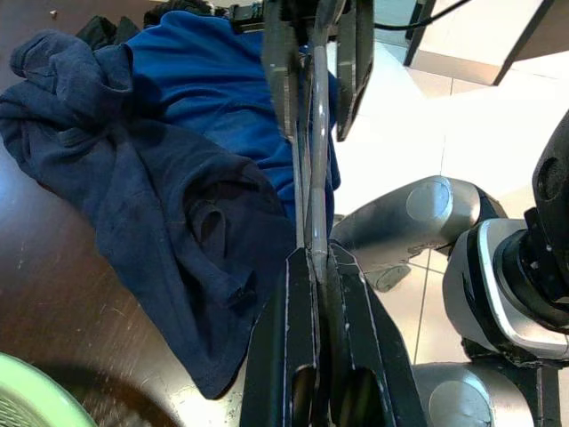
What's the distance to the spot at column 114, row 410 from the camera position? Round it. 26 centimetres
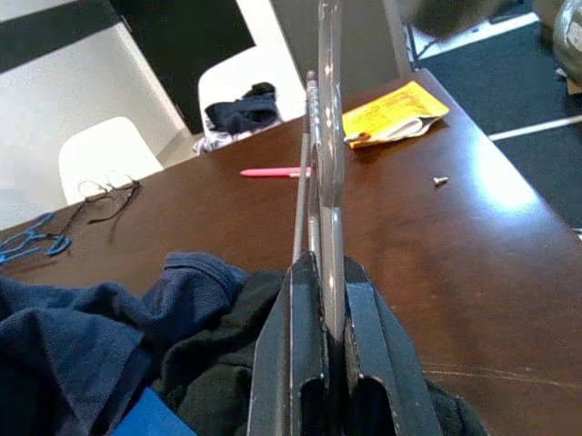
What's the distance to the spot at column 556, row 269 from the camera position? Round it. 24 centimetres
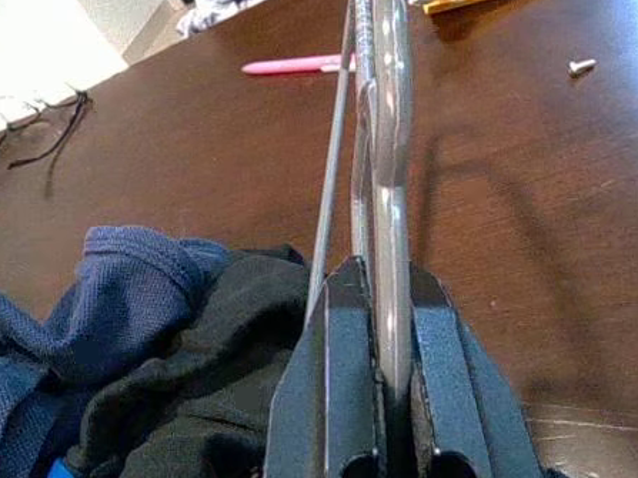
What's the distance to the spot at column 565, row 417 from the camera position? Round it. 20 centimetres
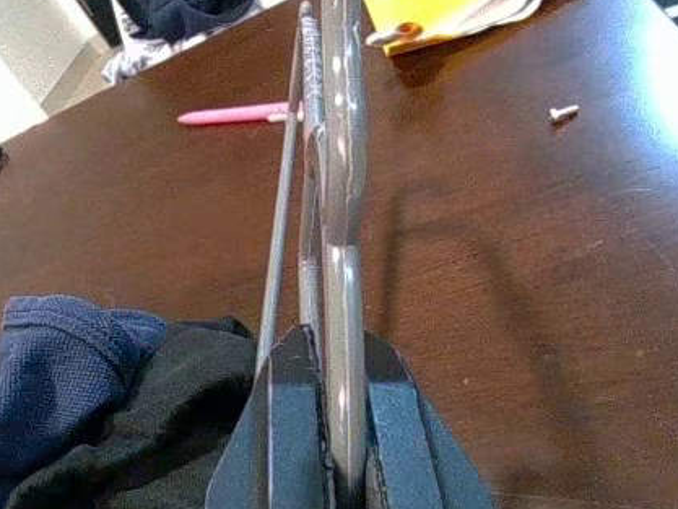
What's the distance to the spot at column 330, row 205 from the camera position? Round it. 8 centimetres
